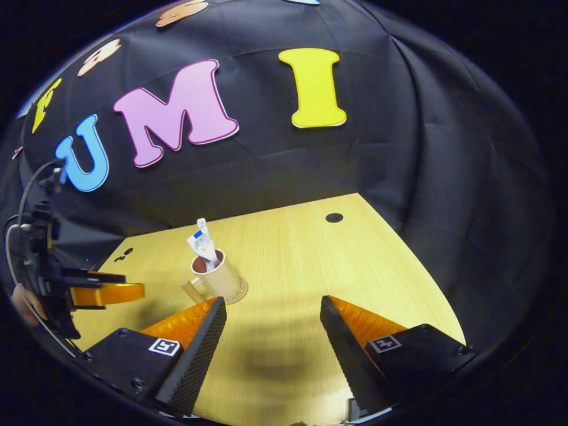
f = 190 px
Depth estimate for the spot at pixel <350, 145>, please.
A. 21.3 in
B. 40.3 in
A
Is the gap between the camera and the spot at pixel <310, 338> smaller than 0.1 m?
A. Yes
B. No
B
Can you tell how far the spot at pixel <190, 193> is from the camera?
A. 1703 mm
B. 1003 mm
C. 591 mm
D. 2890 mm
C
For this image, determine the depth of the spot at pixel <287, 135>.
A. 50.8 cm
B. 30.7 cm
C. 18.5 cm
A
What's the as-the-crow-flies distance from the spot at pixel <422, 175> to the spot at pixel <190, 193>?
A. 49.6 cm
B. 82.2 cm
B
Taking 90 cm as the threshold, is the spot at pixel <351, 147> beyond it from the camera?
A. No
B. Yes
A
